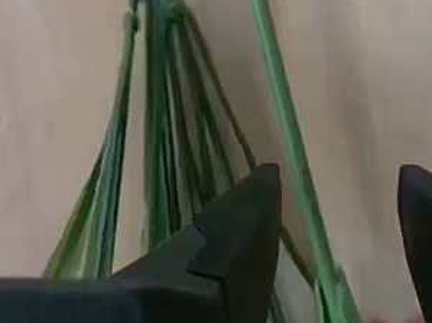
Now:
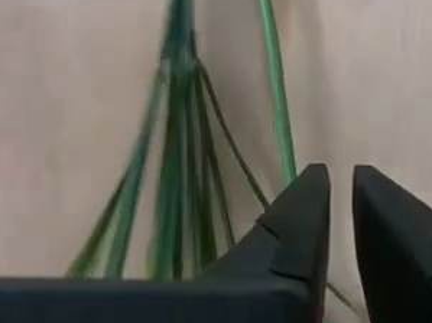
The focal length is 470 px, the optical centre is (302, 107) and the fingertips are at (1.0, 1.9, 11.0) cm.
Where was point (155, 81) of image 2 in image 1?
[127, 28]
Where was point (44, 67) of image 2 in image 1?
out of view
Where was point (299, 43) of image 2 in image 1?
out of view
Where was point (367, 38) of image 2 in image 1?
out of view
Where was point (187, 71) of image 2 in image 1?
[165, 13]
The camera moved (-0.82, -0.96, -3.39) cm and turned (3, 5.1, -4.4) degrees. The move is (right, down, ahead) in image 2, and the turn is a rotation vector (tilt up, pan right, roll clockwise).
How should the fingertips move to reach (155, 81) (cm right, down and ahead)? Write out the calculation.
Same point in image 1: (127, 28)
Lens distortion: small
With the camera's turn undone = (127, 28) rotated by (-3, -5.1, 4.4) degrees = (85, 35)
Shift in x = 85 - 155 = -70 px
Pixels from centre = 85 - 302 = -217 px
Depth = (focal length × move right - pixels from centre × move ahead) / shift = (470 × (-0.82) - (-217) × (-3.39)) / (-70) = (-385.4 - 735.63) / (-70) = -1121.03 / (-70) = 16.0 cm
Right of the camera = (x - centre x) × depth / focal length = (155 - 302) × 16.0 / 470 = -5.0 cm
Down from the camera = (y - centre y) × depth / focal length = (81 - 107) × 16.0 / 470 = -0.9 cm
From the fingertips = (right, down, depth) - fingertips = (-5.0, -0.9, 16.0) - (1.0, 1.9, 11.0) = (-6.0, -2.8, 5.0) cm
Between the fingers? no
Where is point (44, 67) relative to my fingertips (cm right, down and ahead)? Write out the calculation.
Same point in image 1: out of view, so can't triangulate
Depth ≈ 15.8 cm
Right of the camera = (x - centre x) × depth / focal length = (44 - 302) × 15.8 / 470 = -8.7 cm
Down from the camera = (y - centre y) × depth / focal length = (67 - 107) × 15.8 / 470 = -1.3 cm
From the fingertips = (right, down, depth) - fingertips = (-8.7, -1.3, 15.8) - (1.0, 1.9, 11.0) = (-9.7, -3.2, 4.8) cm
Between the fingers? no
